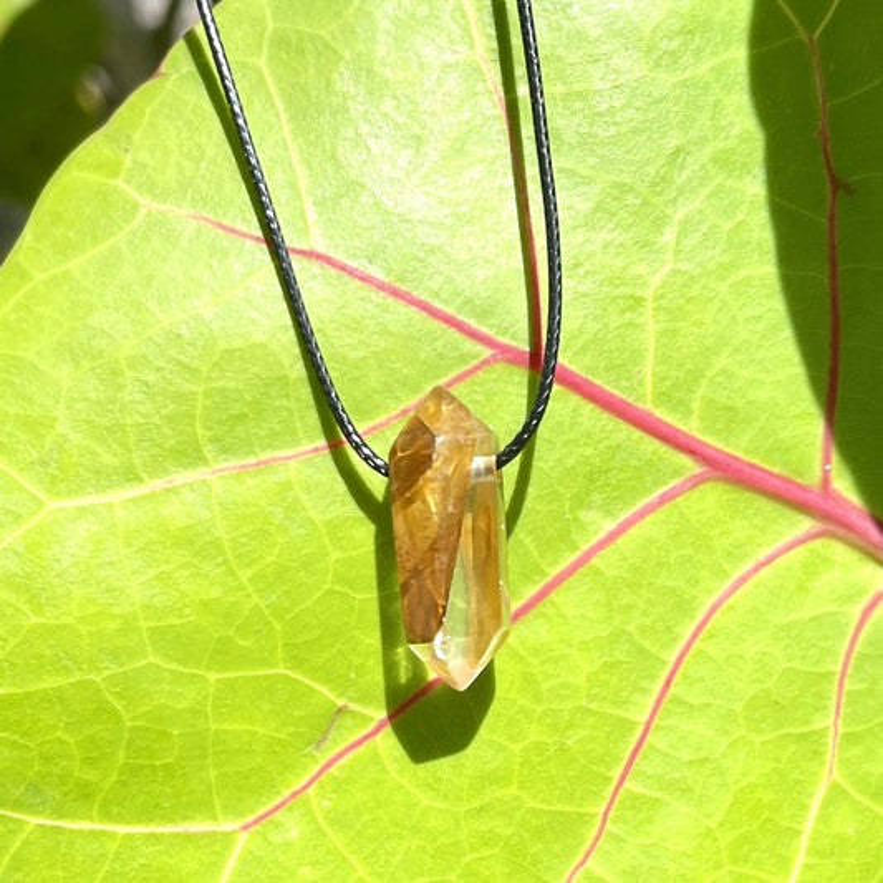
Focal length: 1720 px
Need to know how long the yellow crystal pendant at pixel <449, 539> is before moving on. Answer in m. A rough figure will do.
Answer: 0.04 m
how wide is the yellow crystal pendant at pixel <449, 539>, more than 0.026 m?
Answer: No
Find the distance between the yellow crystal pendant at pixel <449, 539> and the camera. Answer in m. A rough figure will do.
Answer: 0.20 m
